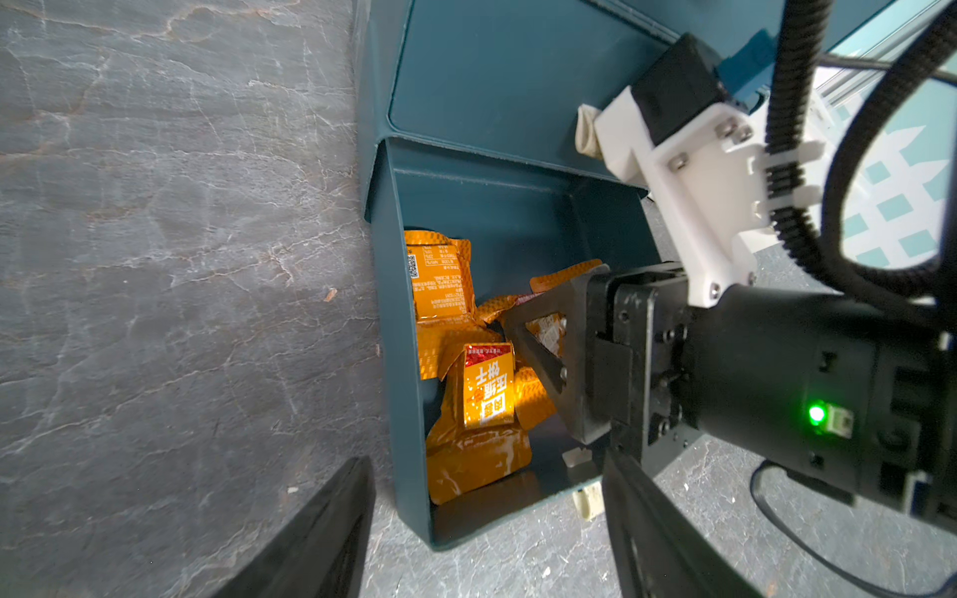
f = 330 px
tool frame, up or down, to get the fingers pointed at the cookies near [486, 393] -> down
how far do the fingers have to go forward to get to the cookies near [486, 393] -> 0.075 m
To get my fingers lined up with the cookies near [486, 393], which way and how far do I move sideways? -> right by 0.002 m
